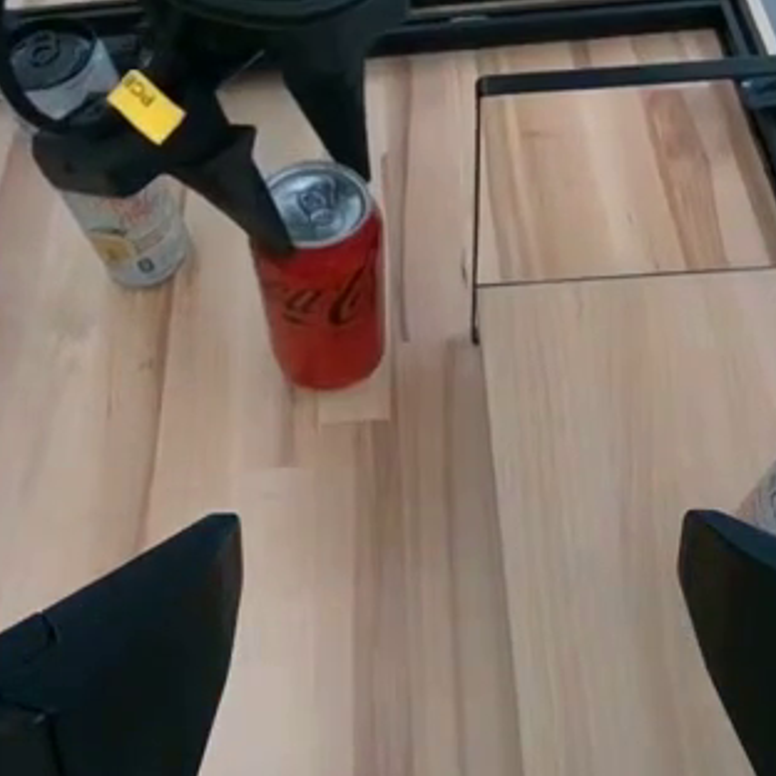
Query: Picture this frame reflected across its vertical center line. On which side of the red can near 319,282, left or right, does the silver can near 65,73 land?
Result: Right.
Query: On the horizontal interval spanning the centers of the red can near 319,282 and the silver can near 65,73, which end, right or left, is the red can near 319,282 at?
Result: Right.
